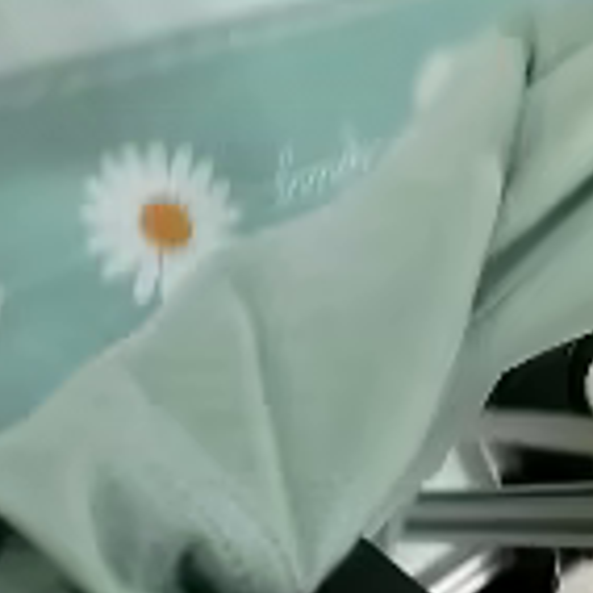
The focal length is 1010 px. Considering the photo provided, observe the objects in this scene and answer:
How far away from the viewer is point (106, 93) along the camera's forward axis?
0.670 metres

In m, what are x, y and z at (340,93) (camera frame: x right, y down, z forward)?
(0.033, -0.153, 0.772)

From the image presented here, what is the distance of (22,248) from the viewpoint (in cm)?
61.0

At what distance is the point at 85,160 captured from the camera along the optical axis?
2.126 ft

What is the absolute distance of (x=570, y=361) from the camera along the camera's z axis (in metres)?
0.728

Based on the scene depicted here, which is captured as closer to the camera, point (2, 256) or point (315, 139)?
point (2, 256)

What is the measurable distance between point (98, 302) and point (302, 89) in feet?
0.794

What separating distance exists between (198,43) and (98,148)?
119mm

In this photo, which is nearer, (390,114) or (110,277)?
(110,277)

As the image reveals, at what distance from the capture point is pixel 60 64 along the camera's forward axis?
65.8 cm

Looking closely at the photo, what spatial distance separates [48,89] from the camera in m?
0.649

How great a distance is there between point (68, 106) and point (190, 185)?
9.4 cm

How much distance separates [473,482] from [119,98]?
0.371 meters

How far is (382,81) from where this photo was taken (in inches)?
31.42

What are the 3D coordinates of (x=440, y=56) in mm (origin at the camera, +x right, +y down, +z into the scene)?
(118, -197, 839)

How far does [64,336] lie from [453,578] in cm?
32.4

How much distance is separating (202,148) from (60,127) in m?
0.100

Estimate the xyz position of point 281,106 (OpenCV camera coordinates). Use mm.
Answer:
(-11, -138, 741)

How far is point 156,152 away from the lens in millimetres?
677

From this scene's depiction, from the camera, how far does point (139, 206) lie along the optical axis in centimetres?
65.8
